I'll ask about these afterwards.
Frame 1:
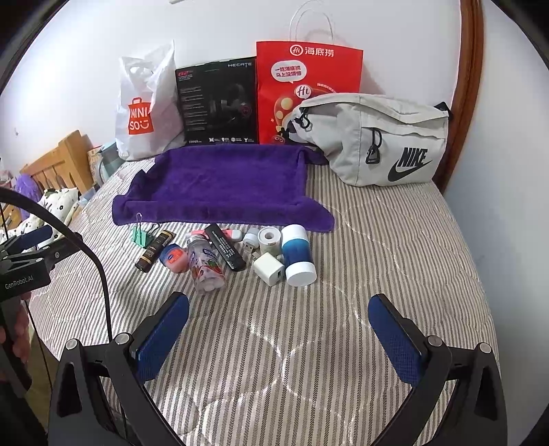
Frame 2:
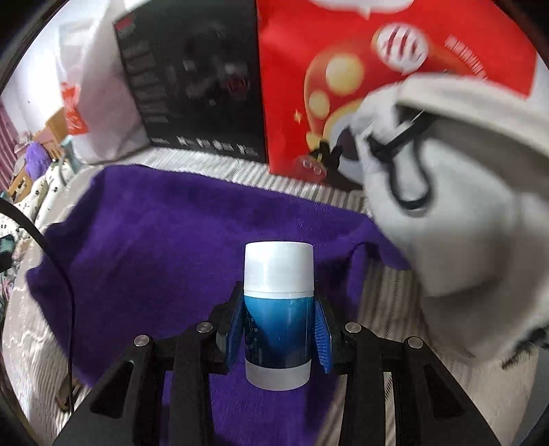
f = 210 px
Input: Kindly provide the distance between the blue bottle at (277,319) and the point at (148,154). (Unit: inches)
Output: About 13 inches.
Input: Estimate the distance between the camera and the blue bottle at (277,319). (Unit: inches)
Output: It's roughly 3 inches from the lens.
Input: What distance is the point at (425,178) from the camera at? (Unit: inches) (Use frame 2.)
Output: Maybe 3 inches.
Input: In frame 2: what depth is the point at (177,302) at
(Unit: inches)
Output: Its depth is about 6 inches.
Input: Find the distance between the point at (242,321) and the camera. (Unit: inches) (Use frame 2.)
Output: Somewhere near 4 inches.
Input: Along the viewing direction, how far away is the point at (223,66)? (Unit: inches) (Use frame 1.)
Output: The point at (223,66) sits about 14 inches away.
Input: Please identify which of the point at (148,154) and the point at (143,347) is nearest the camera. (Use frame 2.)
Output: Should be the point at (143,347).
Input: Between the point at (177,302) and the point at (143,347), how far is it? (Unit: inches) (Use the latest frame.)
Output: Around 4 inches, point to point.
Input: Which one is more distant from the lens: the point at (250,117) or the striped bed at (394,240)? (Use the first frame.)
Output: The point at (250,117) is the more distant one.
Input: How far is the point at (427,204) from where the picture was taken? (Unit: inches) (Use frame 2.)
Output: Maybe 3 inches.
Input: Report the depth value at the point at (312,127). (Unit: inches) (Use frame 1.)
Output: It's about 14 inches away.
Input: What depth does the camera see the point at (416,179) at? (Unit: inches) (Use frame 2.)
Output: It's 3 inches away.
